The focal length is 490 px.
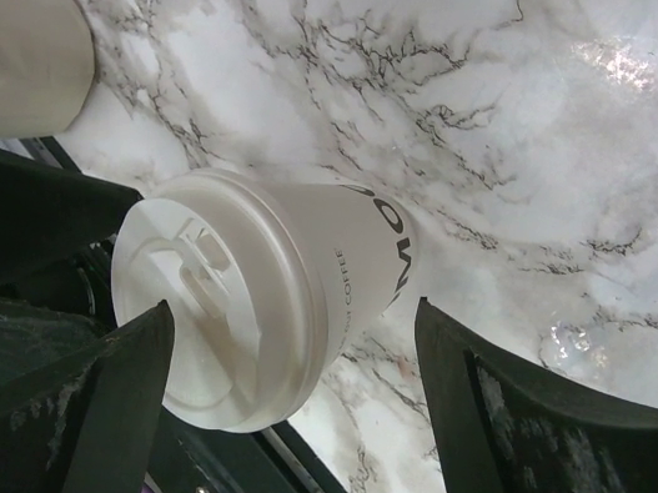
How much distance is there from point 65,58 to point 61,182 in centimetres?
17.9

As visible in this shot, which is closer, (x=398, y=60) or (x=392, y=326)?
(x=398, y=60)

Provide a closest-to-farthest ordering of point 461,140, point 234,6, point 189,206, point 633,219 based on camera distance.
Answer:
1. point 189,206
2. point 633,219
3. point 461,140
4. point 234,6

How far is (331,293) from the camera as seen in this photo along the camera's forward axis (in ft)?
0.533

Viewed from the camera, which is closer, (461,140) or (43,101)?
(461,140)

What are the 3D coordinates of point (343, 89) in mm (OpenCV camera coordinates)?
(7, -79, 248)

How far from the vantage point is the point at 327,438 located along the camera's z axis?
29.5 cm

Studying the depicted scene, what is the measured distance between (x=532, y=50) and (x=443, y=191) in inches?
2.69

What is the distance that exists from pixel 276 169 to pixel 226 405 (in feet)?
0.518

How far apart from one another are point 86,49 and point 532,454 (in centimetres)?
37.0

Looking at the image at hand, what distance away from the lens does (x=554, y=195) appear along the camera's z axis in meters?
0.207

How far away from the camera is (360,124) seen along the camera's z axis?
247mm

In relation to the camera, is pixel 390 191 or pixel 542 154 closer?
pixel 542 154

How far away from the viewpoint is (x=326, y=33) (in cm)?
24.7

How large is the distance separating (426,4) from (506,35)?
0.039m

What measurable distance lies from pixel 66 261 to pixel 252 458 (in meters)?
0.202

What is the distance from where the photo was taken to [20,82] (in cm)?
30.3

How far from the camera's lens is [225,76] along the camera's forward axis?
28.6 centimetres

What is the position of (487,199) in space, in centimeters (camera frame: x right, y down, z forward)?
(7.1, -2.1, 22.1)

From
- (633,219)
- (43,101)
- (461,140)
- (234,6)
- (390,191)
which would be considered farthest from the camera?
(43,101)

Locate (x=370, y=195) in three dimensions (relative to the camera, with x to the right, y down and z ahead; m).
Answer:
(0.019, -0.024, 0.233)

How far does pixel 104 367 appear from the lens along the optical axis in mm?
99

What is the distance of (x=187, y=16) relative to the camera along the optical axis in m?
0.292
